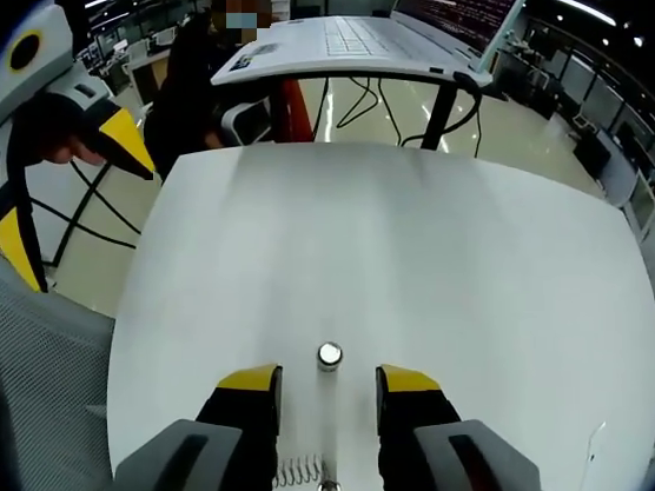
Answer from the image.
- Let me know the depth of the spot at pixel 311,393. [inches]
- About 6.5 inches
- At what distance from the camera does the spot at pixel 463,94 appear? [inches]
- About 98.3 inches
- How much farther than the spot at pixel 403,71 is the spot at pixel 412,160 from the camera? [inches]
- About 5.5 inches
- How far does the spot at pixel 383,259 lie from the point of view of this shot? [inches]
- About 9.0 inches
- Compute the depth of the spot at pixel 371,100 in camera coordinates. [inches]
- About 80.4 inches
